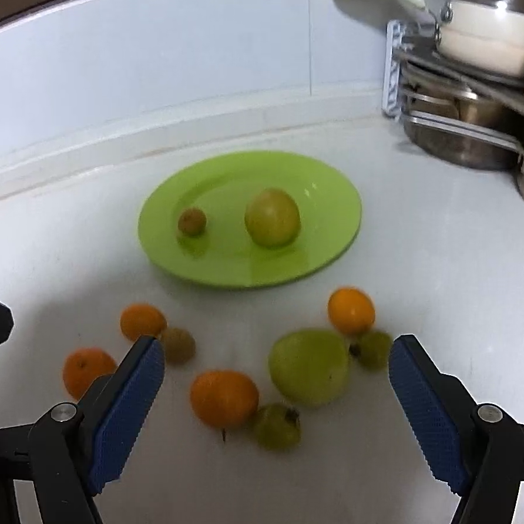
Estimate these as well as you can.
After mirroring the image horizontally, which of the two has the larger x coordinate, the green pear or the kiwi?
the kiwi
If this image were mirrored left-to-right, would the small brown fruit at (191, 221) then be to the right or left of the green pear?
right
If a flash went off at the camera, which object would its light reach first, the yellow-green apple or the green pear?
the green pear
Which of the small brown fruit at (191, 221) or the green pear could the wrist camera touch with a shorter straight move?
the green pear
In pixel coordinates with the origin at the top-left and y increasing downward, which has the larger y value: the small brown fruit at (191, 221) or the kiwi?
the kiwi
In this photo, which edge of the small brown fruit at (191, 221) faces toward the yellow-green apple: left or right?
right
